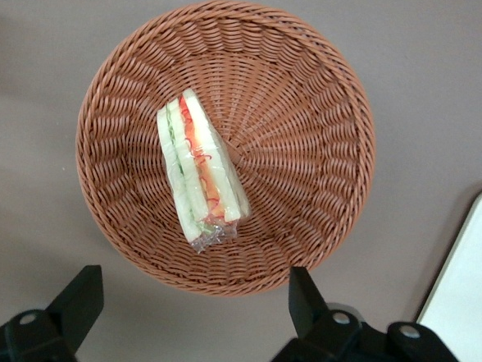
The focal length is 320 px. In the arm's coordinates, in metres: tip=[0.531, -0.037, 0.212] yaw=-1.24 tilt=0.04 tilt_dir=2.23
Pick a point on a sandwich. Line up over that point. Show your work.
Sandwich: pixel (200, 170)
Going straight down, the gripper lands at: (209, 217)
Gap right in the picture ~ -0.008 m
Gap up in the picture ~ 0.032 m
Picture right, in the arm's axes = (cos(yaw), sin(yaw)) = (cos(-1.24), sin(-1.24)) = (0.325, -0.946)
Picture up, in the arm's axes = (-sin(yaw), cos(yaw)) = (0.946, 0.325)
Move = gap right * picture right + gap up * picture up = -0.008 * (0.325, -0.946) + 0.032 * (0.946, 0.325) = (0.028, 0.018) m
New position = tip + move = (0.531, -0.037) + (0.028, 0.018) = (0.559, -0.019) m
Length of the move = sqrt(0.028**2 + 0.018**2) = 0.033 m
Lined up to begin with (within 0.02 m)? 0.033 >= 0.02, so no
